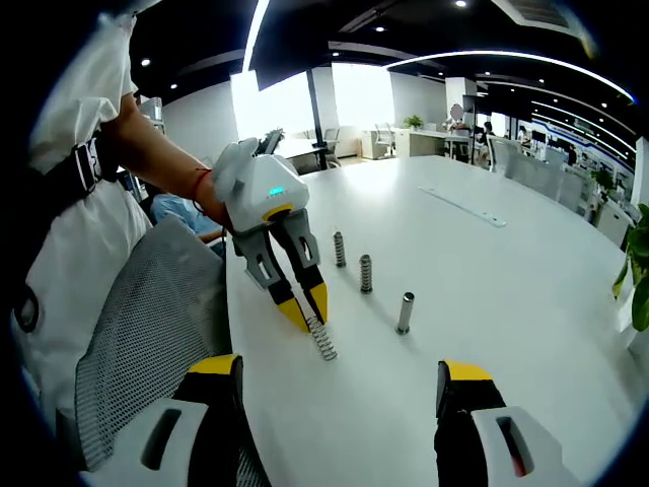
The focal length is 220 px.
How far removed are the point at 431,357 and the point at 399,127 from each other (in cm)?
564.4

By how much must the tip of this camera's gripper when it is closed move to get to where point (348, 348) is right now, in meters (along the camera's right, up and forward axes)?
(0.012, -0.037, 0.103)

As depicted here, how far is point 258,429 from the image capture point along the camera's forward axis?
155 mm

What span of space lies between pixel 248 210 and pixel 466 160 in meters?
4.76

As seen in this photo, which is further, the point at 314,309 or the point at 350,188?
the point at 350,188

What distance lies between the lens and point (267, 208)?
0.524ft

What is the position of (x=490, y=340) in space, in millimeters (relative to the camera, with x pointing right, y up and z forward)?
(190, -98, 200)

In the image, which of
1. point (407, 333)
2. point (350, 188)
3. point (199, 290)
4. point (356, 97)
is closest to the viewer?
point (407, 333)

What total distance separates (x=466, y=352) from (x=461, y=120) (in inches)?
184.92

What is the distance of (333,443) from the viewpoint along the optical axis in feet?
0.47

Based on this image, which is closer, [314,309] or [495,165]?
[314,309]

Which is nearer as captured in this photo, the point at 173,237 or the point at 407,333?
the point at 407,333

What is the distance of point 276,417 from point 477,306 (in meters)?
0.28

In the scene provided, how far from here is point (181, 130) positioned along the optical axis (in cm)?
279.8

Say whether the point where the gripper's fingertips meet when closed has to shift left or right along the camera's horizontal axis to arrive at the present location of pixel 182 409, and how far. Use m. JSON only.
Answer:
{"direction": "left", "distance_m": 0.080}

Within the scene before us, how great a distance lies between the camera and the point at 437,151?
3.56 meters

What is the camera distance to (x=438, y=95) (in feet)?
13.63

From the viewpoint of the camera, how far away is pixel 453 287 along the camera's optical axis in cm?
27.9

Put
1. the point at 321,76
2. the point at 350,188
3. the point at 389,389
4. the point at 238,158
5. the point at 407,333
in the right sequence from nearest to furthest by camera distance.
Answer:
the point at 238,158, the point at 389,389, the point at 407,333, the point at 350,188, the point at 321,76

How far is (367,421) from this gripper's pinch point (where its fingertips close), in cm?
9.8

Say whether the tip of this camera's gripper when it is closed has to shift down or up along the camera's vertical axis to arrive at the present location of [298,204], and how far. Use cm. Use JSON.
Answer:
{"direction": "up", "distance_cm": 11.0}

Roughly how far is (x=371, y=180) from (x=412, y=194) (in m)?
0.19

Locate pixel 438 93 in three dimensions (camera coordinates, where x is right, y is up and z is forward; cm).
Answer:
(290.2, 465.1, 412.7)

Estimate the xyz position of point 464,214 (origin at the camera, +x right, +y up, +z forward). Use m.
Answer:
(0.324, 0.114, 0.456)

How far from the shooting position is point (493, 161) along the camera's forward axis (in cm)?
146.2

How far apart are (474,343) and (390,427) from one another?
0.450ft

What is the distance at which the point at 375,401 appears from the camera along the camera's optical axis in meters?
0.17
